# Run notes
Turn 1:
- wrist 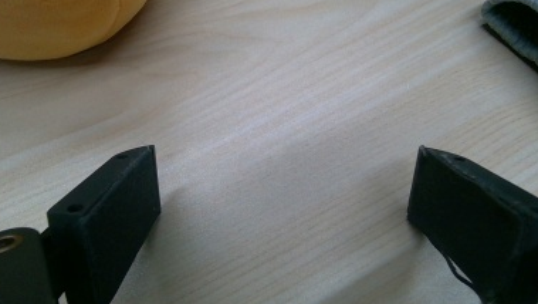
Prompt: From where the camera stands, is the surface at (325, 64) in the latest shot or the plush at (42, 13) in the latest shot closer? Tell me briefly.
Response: The plush at (42, 13) in the latest shot.

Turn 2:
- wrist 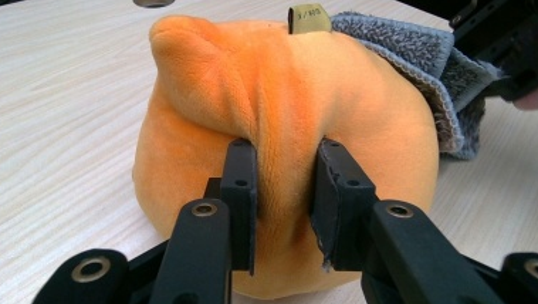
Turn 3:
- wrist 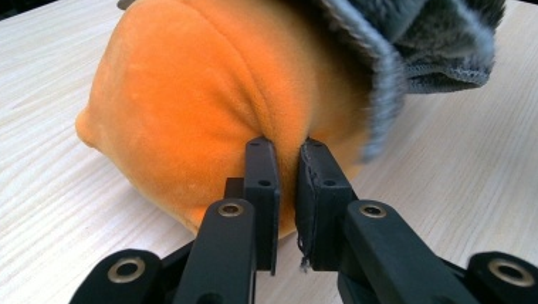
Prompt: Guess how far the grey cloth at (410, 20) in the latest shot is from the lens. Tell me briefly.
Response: About 11.5 cm from the camera.

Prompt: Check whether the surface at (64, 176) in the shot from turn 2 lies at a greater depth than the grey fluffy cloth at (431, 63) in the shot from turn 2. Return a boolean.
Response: True

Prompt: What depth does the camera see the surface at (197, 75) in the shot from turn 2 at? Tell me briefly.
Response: About 9.5 cm.

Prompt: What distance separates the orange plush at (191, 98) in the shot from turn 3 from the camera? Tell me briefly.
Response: It's roughly 9.8 cm from the lens.

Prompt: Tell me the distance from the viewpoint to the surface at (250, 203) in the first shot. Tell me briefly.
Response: 10.7 cm or so.

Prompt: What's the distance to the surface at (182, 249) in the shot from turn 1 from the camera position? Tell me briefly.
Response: Close to 9.9 cm.

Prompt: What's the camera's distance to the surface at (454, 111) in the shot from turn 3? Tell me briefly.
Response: 22.0 cm from the camera.

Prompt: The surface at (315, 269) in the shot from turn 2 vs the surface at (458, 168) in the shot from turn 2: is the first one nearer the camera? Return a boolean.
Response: True

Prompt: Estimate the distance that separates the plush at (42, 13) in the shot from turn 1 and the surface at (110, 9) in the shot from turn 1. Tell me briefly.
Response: 2.1 cm

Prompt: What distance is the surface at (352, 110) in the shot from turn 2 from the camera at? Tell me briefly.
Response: Somewhere near 10.3 cm.

